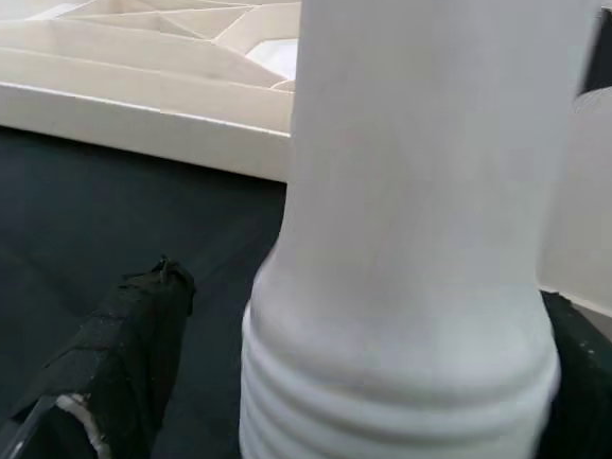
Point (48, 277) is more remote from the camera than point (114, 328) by 7 inches.
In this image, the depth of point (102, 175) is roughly 12 inches.
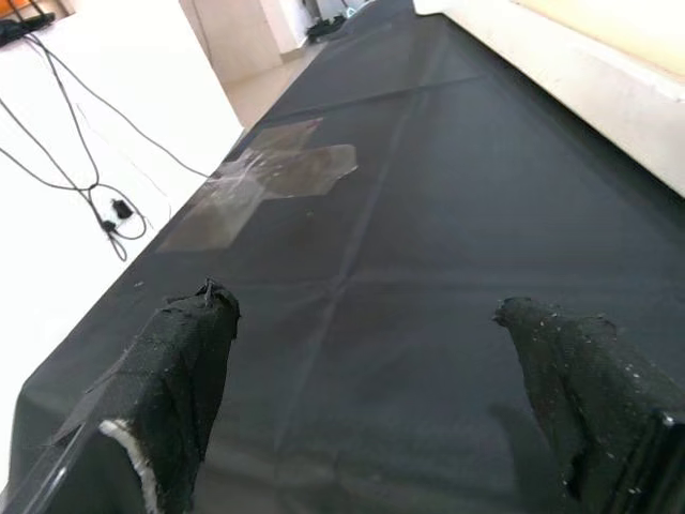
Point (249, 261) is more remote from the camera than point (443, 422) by 5 inches.
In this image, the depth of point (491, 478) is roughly 6 inches.
